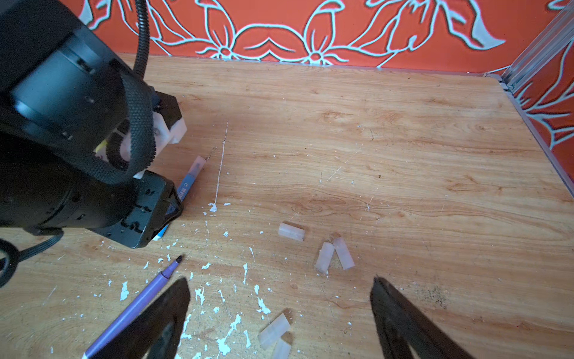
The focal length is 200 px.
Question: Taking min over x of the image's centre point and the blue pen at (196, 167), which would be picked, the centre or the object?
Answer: The object

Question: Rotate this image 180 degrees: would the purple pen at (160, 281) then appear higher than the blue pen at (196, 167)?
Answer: Yes

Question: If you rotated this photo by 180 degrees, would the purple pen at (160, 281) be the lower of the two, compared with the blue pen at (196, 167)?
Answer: No

